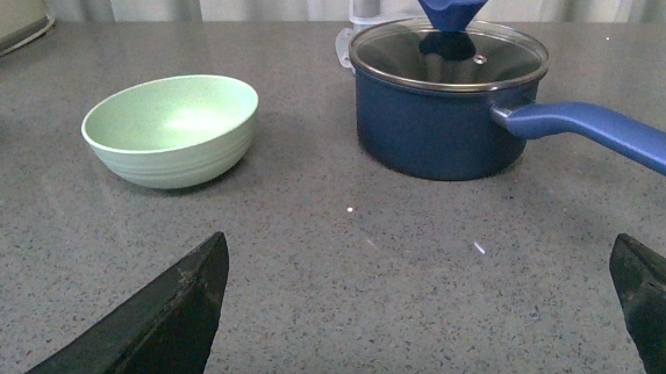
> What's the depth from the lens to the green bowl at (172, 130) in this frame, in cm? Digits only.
43.2
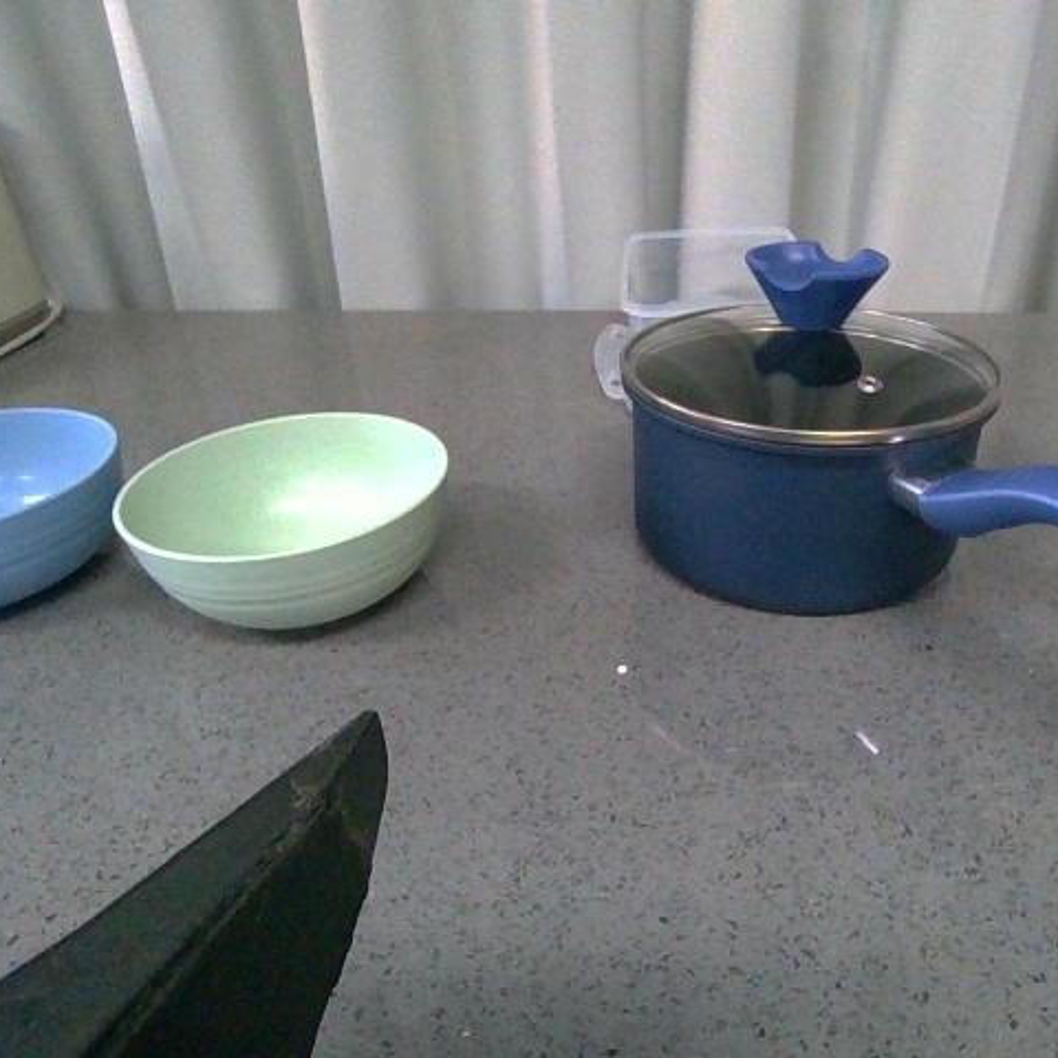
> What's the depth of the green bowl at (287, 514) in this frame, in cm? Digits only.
43.5
